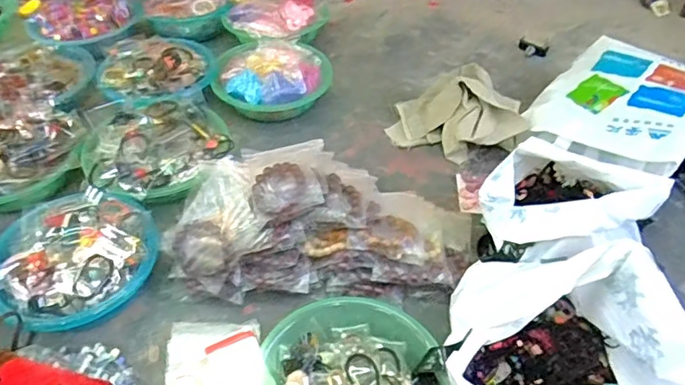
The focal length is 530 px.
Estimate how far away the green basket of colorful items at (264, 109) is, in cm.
107.8
